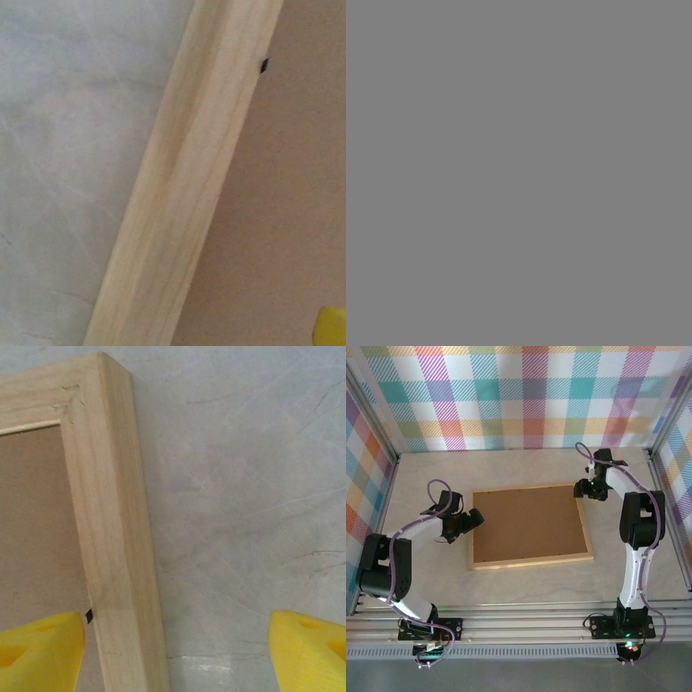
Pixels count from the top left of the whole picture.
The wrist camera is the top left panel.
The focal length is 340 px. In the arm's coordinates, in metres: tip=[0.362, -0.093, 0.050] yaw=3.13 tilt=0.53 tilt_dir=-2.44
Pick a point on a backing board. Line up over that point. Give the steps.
Backing board: at (319, 179)
Going straight down, the gripper lands at: (109, 288)
Gap right in the picture ≈ 0.103 m
Gap up in the picture ≈ 0.035 m
Picture right, in the arm's axes = (cos(yaw), sin(yaw)) = (cos(3.13), sin(3.13)) = (-1.000, 0.012)
Picture up, in the arm's axes = (-sin(yaw), cos(yaw)) = (-0.012, -1.000)
Move = gap right × picture right + gap up × picture up = 0.103 × (-1.000, 0.012) + 0.035 × (-0.012, -1.000) = (-0.103, -0.034) m
Target = tip + move = (0.362, -0.093) + (-0.103, -0.034) = (0.259, -0.127) m
Length of the move = √((-0.103)² + (-0.034)²) = 0.108 m
Lined up before moving (within 0.02 m)? 0.108 ≥ 0.02, so no
